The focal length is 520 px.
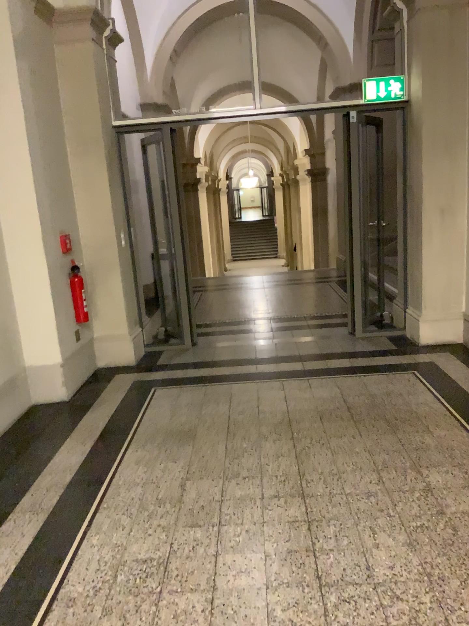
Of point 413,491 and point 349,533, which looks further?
point 413,491

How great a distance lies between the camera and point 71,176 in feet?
14.5

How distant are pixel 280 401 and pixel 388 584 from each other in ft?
6.02

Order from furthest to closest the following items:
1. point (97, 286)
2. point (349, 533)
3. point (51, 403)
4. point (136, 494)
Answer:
point (97, 286), point (51, 403), point (136, 494), point (349, 533)

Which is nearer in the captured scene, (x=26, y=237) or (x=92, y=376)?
(x=26, y=237)

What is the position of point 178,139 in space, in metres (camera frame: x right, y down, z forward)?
(-0.53, -1.59, 4.98)

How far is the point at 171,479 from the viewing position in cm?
276

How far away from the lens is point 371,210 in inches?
194

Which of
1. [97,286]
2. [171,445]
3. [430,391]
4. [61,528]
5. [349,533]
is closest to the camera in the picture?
[349,533]

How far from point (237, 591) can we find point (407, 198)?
3732 mm

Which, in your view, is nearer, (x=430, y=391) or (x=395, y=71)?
(x=430, y=391)

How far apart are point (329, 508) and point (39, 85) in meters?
3.61

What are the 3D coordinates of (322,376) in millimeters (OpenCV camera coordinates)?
(703, 556, 4125)

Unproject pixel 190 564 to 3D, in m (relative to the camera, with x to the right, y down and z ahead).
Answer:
(-0.17, 1.04, 2.10)

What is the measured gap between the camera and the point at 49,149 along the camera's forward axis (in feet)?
13.3

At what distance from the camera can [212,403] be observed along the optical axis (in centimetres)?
376

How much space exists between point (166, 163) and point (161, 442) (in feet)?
9.07

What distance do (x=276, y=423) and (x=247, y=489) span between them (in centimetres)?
78

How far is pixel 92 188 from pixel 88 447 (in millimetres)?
2327

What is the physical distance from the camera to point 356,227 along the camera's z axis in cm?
491

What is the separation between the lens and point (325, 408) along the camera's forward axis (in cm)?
352

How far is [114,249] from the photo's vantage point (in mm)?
4672

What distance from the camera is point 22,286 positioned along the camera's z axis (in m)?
3.81
